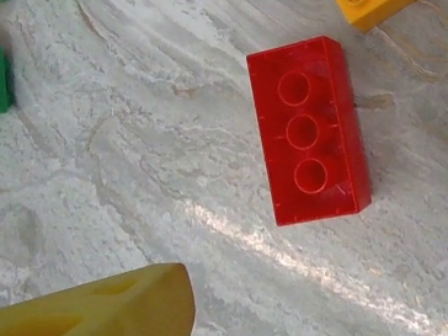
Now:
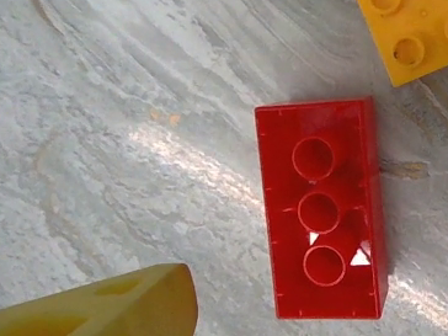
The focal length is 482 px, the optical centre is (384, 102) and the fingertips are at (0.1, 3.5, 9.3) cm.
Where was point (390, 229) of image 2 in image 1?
[368, 154]
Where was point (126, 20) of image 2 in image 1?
[152, 21]
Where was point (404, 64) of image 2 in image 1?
[353, 2]
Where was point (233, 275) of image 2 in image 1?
[246, 215]
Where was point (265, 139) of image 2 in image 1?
[255, 78]
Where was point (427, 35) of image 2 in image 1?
out of view
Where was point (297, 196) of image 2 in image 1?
[285, 122]
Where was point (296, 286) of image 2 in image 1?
[290, 197]
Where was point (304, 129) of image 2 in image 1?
[285, 67]
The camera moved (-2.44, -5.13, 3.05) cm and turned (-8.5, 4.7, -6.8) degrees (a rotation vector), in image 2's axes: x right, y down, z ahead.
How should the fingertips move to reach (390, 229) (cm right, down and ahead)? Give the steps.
Same point in image 1: (368, 154)
Lens distortion: small
Corrected for the turn = (368, 154) rotated by (8.5, -4.7, 6.8) degrees = (327, 78)
Parallax in y = 78 - 229 = -151 px
Pixels from centre = 78 - 102 = -24 px
Depth = (focal length * move down - pixels from centre * move ahead) / parallax = (482 * (-5.13) - (-24) * 3.05) / (-151) = (-2472.66 - (-73.2)) / (-151) = -2399.46 / (-151) = 15.9 cm
Right of the camera = (x - centre x) * depth / focal length = (390 - 384) * 15.9 / 482 = 0.2 cm
Down from the camera = (y - centre y) * depth / focal length = (229 - 102) * 15.9 / 482 = 4.2 cm
Offset = (right, down, depth) - fingertips = (0.2, 4.2, 15.9) - (0.1, 3.5, 9.3) = (0.1, 0.7, 6.6) cm
Between the fingers? no
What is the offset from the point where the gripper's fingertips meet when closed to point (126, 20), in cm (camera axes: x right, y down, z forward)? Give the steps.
Same point in image 1: (152, 21)
Lens distortion: small
Corrected for the turn = (152, 21) rotated by (8.5, -4.7, 6.8) degrees = (107, -93)
Parallax in y = -93 - 20 = -113 px
Pixels from centre = -93 - 102 = -195 px
Depth = (focal length * move down - pixels from centre * move ahead) / parallax = (482 * (-5.13) - (-195) * 3.05) / (-113) = (-2472.66 - (-594.75)) / (-113) = -1877.91 / (-113) = 16.6 cm
Right of the camera = (x - centre x) * depth / focal length = (126 - 384) * 16.6 / 482 = -8.9 cm
Down from the camera = (y - centre y) * depth / focal length = (20 - 102) * 16.6 / 482 = -2.8 cm
Offset = (right, down, depth) - fingertips = (-8.9, -2.8, 16.6) - (0.1, 3.5, 9.3) = (-9.0, -6.3, 7.3) cm
Between the fingers? no
